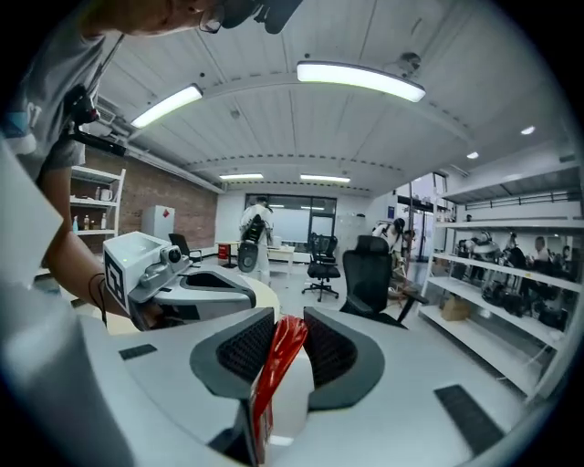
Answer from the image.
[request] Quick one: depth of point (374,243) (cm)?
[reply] 119.8 cm
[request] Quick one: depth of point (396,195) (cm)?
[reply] 470.3 cm
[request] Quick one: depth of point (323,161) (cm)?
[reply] 304.8 cm
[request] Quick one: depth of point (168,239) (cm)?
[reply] 250.3 cm
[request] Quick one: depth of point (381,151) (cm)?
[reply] 230.8 cm
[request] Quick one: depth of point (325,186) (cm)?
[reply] 494.7 cm
